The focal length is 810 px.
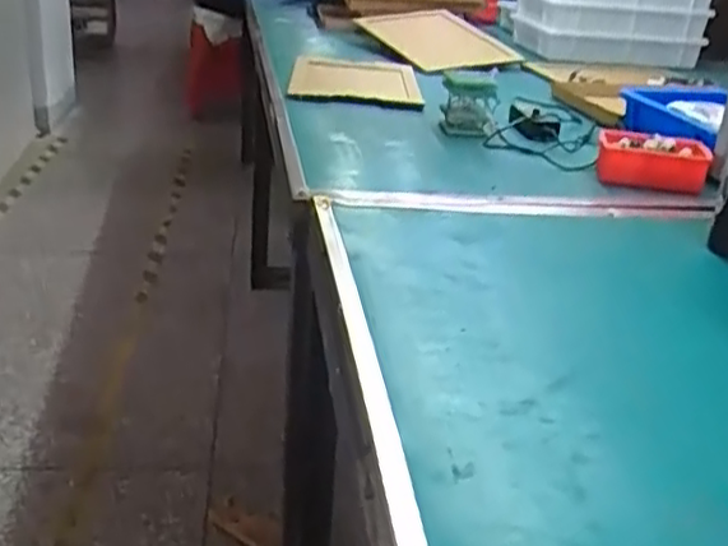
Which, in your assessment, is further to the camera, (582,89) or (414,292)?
(582,89)

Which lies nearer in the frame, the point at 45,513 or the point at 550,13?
the point at 45,513

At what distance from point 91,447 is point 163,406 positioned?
157mm

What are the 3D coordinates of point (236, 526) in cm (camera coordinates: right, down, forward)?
(-22.2, 44.0, 141.9)

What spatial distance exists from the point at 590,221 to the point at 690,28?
126.2 centimetres

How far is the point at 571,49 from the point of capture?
6.551 ft

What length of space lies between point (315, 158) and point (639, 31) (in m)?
1.105

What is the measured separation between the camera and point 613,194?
1.092 metres

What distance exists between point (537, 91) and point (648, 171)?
73.4 centimetres

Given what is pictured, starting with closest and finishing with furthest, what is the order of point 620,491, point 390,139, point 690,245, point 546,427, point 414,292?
point 620,491 → point 546,427 → point 414,292 → point 690,245 → point 390,139

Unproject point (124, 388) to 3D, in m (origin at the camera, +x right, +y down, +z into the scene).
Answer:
(-0.500, 0.241, 1.710)

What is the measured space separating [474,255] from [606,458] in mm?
336

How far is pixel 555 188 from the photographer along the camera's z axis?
1110 millimetres

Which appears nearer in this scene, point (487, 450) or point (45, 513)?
point (487, 450)

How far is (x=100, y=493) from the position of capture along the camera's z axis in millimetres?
1488

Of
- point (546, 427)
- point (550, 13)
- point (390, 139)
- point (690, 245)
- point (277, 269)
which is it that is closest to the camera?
point (546, 427)

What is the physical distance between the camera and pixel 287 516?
129.0 centimetres

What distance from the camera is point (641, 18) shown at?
6.574ft

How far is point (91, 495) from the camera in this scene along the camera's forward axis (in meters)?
1.479

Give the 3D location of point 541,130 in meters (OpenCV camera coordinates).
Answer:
(0.288, -0.231, 1.311)

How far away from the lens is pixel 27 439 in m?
1.645

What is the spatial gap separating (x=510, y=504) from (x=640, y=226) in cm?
60.3

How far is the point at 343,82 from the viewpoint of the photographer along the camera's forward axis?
5.435ft
